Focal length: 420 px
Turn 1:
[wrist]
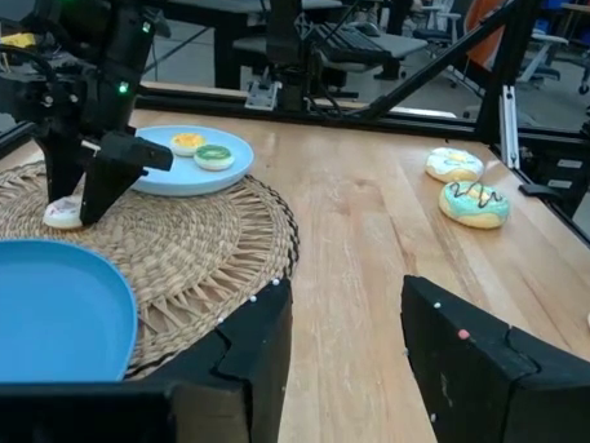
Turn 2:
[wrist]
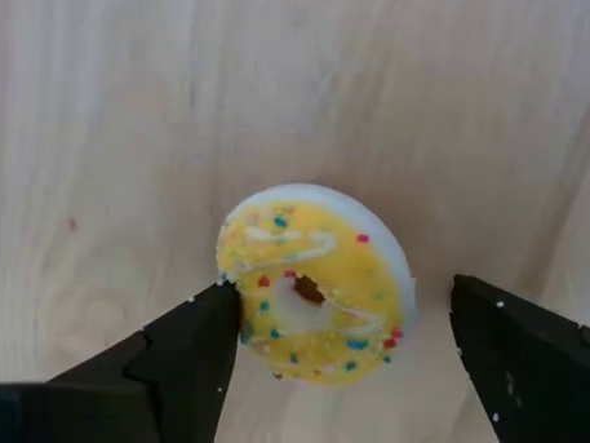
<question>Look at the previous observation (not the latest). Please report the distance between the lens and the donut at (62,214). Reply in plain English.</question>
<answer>It's 39.0 centimeters away.</answer>
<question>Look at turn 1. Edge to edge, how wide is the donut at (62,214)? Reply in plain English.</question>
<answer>Around 3.1 centimeters across.</answer>
